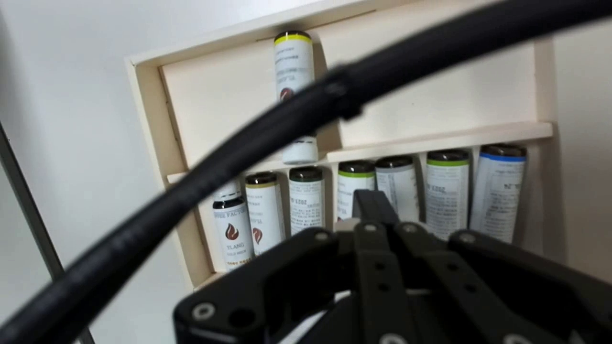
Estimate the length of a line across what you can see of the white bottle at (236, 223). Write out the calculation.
True size: about 2.3 cm
Endpoints: (217, 228), (249, 221)
Size in pixels = sqrt((249 - 217)^2 + (228 - 221)^2) = 33 px
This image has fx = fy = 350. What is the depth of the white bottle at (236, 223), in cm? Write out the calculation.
Distance = focal length * true size / size in pixels = 350 * 2.3 / 33 = 24.4 cm
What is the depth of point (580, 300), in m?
0.093
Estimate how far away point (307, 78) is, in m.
0.226
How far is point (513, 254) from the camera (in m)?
0.111
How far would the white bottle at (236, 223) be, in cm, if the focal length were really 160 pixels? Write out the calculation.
Distance = focal length * true size / size in pixels = 160 * 2.3 / 33 = 11.2 cm
